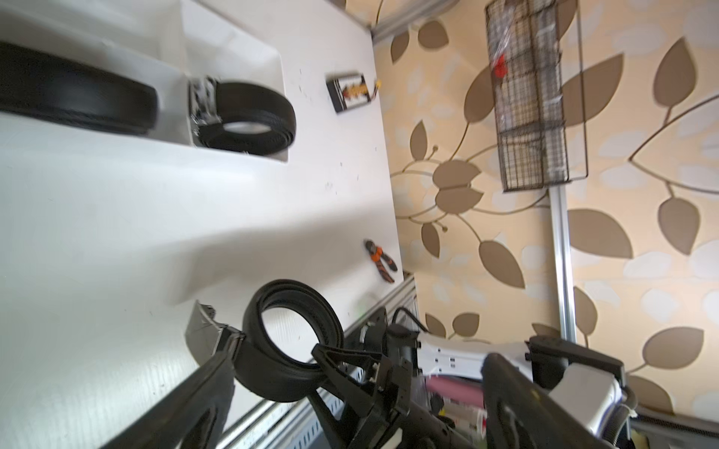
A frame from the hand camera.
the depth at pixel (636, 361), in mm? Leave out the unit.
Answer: 549
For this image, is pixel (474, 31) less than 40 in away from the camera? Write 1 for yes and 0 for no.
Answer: 1
